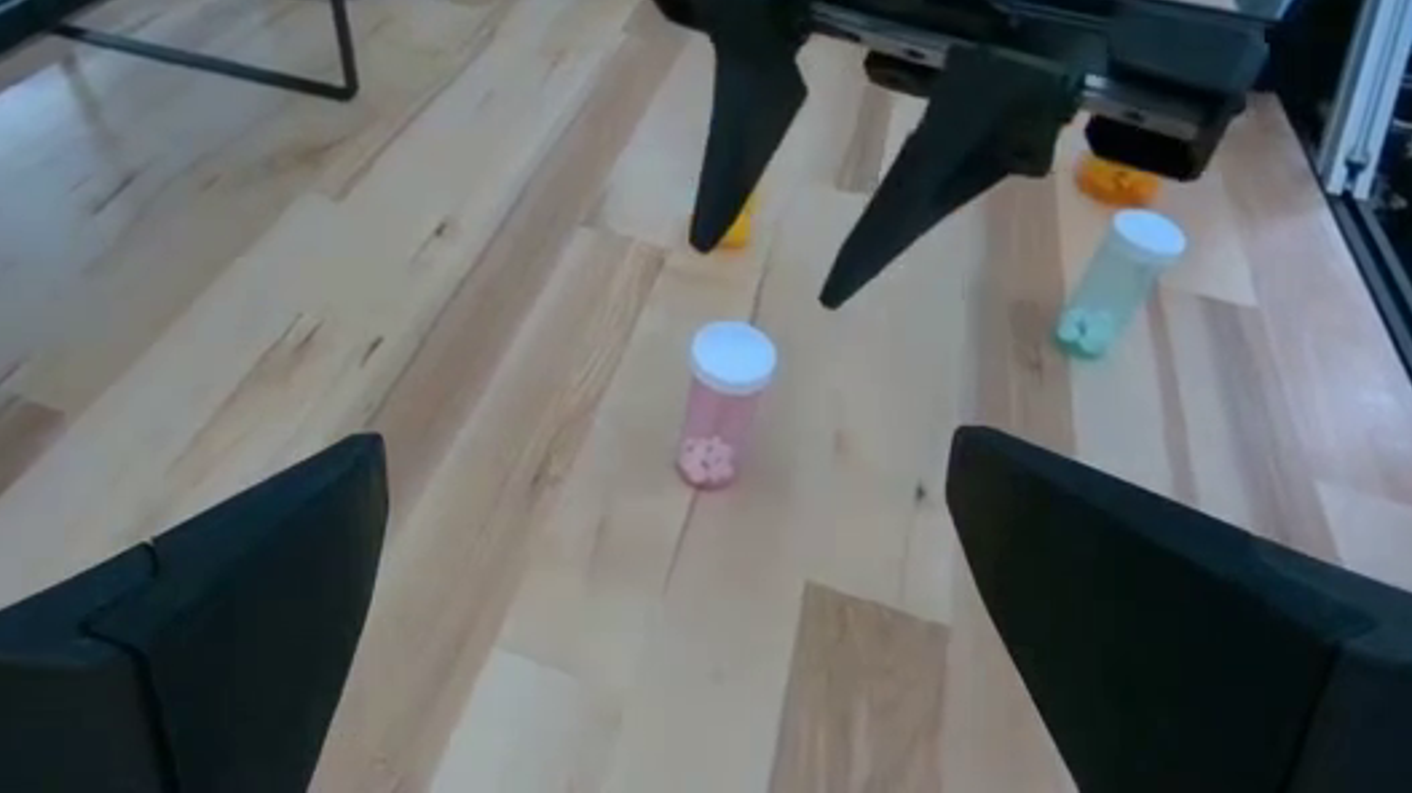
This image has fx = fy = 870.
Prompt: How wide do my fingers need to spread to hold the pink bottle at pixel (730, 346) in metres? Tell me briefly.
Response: Measured across, the pink bottle at pixel (730, 346) comes to 0.021 m.

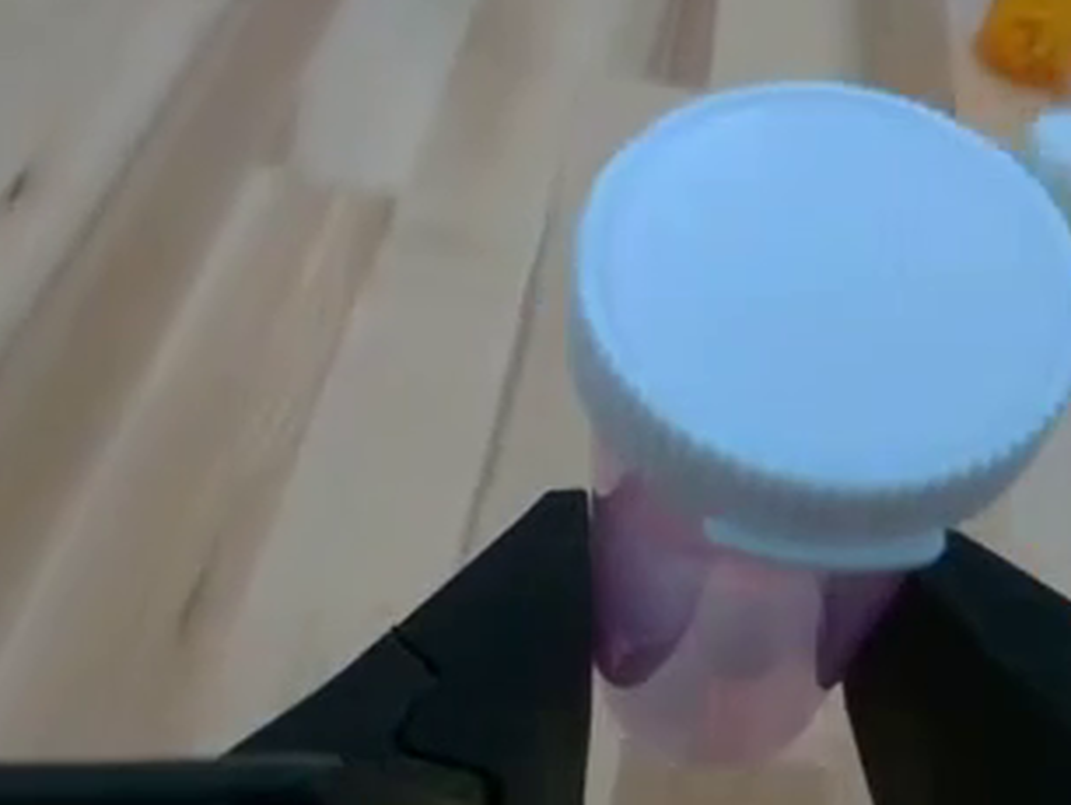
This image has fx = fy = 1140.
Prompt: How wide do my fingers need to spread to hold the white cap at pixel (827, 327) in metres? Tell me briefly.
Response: Measured across, the white cap at pixel (827, 327) comes to 0.025 m.

